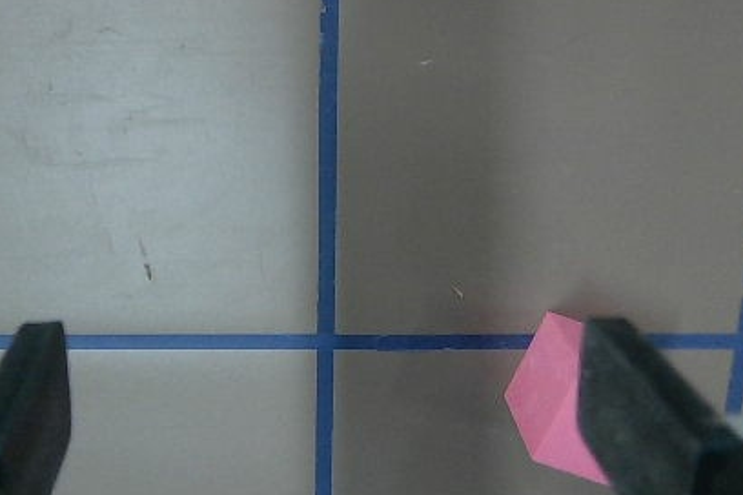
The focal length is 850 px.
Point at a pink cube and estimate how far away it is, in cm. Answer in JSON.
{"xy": [543, 388], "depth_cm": 45.3}
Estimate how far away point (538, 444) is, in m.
0.436
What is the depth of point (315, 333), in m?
0.491
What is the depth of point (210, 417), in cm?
50.7
